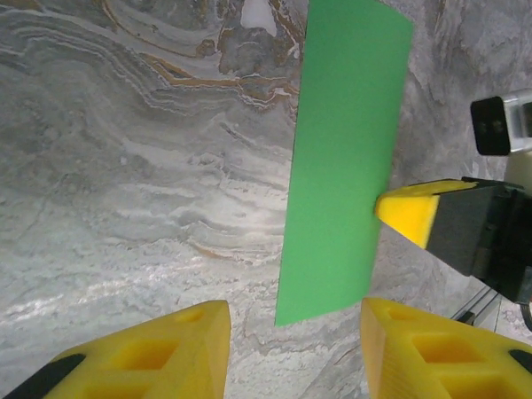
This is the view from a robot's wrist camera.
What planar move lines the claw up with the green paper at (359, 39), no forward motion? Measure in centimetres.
Right 4.1 centimeters, up 6.1 centimeters
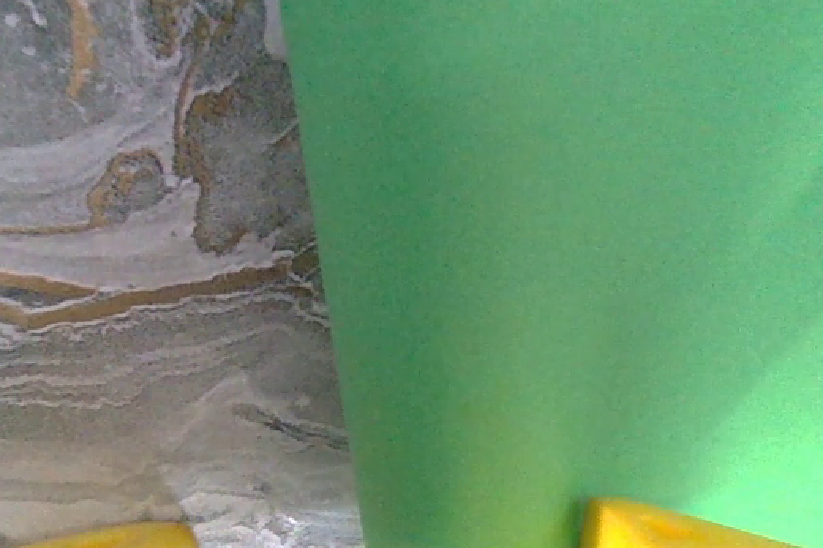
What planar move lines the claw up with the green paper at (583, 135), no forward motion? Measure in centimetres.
Right 2.6 centimeters, up 5.7 centimeters
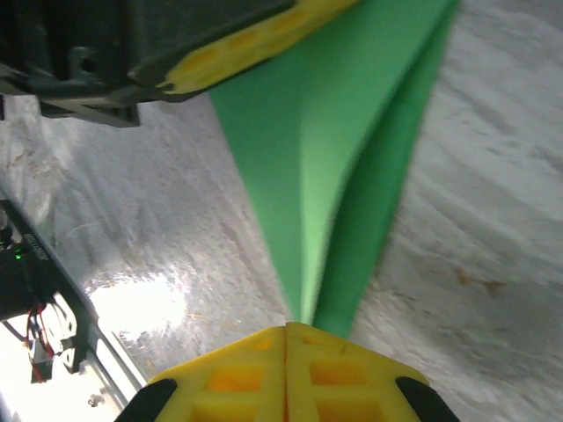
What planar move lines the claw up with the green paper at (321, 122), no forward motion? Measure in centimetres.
Right 1.2 centimeters, up 5.0 centimeters
